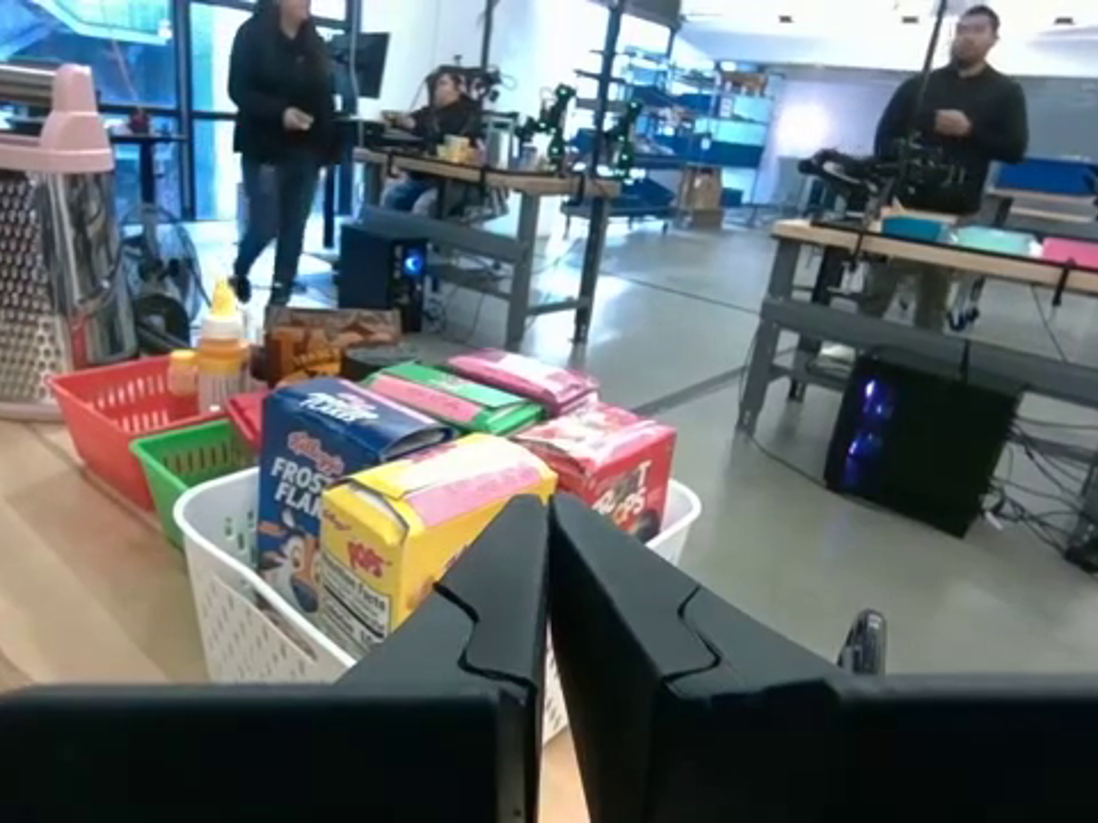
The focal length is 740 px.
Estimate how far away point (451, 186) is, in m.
2.746
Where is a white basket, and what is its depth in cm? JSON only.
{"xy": [268, 648], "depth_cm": 25.3}
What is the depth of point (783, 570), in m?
1.652
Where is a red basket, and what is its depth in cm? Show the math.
Pixel: (115, 389)
Edge pixels: (85, 463), (168, 359)
Apparent size = √((168 - 85)² + (463 - 359)²) = 133 px
True size ≈ 8.8 cm
Depth = focal length · true size / apparent size = 740 · 8.8 / 133 = 49.0 cm
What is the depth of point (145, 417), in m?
0.509
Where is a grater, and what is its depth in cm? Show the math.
Pixel: (28, 309)
Edge pixels: (20, 68), (27, 417)
Apparent size = √((27 - 20)² + (417 - 68)²) = 349 px
True size ≈ 25.0 cm
Depth = focal length · true size / apparent size = 740 · 25.0 / 349 = 53.0 cm
